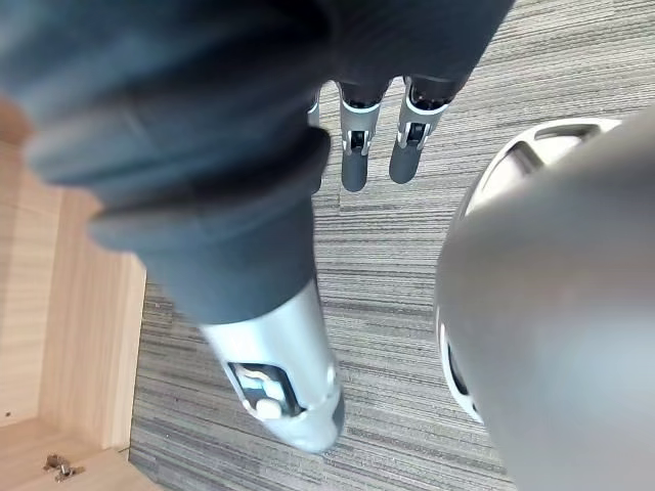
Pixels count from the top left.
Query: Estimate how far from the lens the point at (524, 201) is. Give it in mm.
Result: approximately 93 millimetres
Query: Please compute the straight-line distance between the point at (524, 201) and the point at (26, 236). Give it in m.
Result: approximately 1.258 metres
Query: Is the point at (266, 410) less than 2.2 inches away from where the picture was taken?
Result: no
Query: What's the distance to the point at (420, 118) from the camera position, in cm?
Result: approximately 13.5 centimetres
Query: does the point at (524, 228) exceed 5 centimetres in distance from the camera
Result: yes
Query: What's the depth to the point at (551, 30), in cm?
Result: approximately 52.0 centimetres
